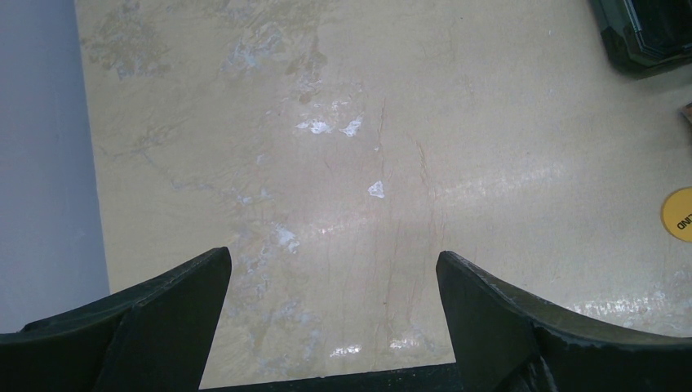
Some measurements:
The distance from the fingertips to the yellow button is 34 cm.
